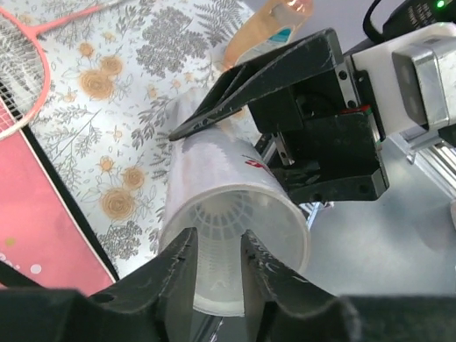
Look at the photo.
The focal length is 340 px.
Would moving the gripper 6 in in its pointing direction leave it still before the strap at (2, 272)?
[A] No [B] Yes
[A] No
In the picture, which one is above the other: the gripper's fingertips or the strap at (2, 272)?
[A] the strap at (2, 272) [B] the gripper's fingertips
[B] the gripper's fingertips
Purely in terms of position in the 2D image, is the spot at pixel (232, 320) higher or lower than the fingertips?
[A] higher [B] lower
[B] lower
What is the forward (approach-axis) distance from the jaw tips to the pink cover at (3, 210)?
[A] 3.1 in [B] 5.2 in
[B] 5.2 in
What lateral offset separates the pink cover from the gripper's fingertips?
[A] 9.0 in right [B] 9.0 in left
[B] 9.0 in left
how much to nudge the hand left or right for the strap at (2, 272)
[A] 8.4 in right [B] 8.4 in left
[B] 8.4 in left
